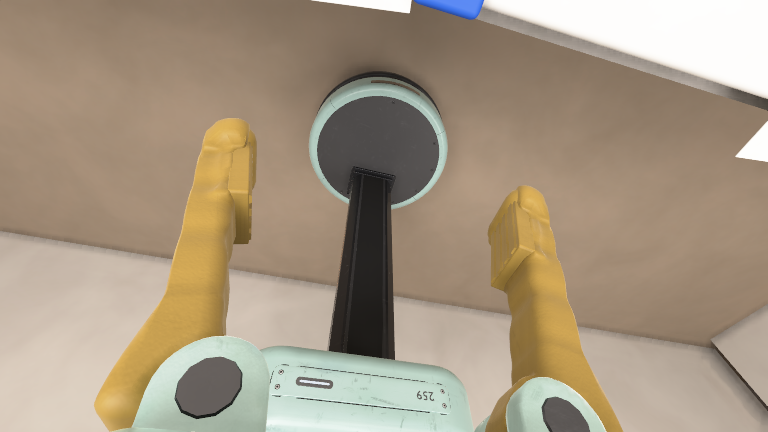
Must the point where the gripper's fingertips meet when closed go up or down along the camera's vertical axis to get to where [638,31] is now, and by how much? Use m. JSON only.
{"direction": "up", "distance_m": 0.158}

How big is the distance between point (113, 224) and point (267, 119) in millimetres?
913

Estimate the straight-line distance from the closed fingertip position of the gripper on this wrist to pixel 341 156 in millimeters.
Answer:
872

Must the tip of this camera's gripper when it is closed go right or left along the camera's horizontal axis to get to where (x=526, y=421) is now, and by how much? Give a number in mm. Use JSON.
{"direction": "right", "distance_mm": 26}

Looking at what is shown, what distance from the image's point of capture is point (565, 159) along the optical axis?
47.67 inches

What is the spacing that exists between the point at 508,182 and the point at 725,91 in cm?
89.8

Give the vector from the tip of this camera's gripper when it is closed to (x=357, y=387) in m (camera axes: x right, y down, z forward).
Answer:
(-0.025, 0.174, 0.168)

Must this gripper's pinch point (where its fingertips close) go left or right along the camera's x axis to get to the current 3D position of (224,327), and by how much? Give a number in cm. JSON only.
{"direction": "left", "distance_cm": 3.5}

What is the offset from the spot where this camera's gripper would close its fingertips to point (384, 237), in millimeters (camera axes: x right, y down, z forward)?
(1, 67, 660)

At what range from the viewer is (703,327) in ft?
6.206

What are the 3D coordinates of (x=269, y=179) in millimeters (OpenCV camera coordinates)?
(-449, -143, 1268)

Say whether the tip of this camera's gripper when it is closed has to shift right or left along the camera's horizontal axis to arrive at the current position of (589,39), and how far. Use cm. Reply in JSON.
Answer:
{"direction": "right", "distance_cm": 19.5}

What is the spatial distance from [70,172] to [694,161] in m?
2.382

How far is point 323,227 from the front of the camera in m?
1.421

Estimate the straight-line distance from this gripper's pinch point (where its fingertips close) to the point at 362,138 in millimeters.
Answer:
840

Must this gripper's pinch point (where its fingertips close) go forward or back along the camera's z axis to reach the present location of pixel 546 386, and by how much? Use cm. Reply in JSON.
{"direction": "back", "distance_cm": 6.9}

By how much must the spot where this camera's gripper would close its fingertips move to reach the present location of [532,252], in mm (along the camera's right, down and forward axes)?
(49, 26, -29)

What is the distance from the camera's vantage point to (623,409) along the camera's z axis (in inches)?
60.60

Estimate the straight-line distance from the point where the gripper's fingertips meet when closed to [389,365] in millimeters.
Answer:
256

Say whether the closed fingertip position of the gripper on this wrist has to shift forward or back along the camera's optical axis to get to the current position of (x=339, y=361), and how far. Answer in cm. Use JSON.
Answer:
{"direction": "forward", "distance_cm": 18.4}
